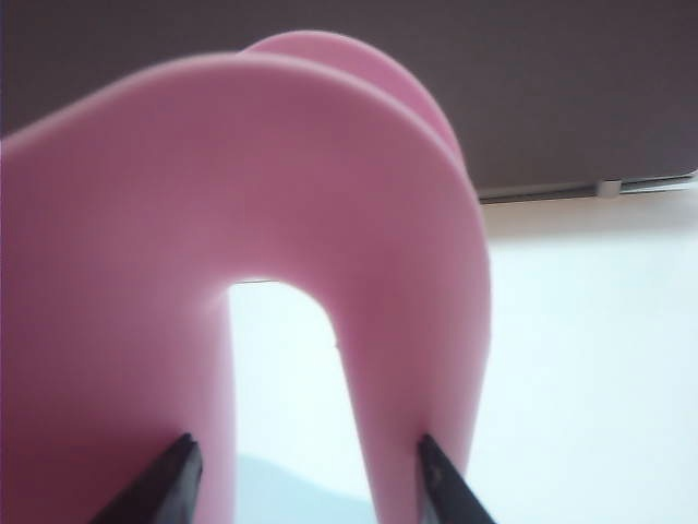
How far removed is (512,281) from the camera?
42.9cm

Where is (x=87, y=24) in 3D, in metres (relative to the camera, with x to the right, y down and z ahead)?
(-0.259, -0.229, 0.482)

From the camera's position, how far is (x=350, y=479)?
0.865 ft

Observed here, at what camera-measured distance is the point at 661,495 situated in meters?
0.237

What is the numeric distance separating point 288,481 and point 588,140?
466mm

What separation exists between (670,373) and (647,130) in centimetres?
32.4

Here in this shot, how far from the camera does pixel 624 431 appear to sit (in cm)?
27.3

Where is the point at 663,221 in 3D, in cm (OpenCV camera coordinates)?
(31.1, -4.0, 50.3)

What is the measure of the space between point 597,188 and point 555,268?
0.188 metres

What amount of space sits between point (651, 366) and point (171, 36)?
0.496 metres

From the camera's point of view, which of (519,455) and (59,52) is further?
(59,52)

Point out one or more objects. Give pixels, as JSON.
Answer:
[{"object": "handle", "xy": [360, 218]}]

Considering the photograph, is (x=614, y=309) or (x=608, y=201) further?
(x=608, y=201)

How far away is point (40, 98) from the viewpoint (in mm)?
520

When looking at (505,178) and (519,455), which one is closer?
(519,455)

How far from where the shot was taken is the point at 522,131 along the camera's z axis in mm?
534

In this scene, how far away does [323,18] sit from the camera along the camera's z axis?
0.478 meters

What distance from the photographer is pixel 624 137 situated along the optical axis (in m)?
0.534
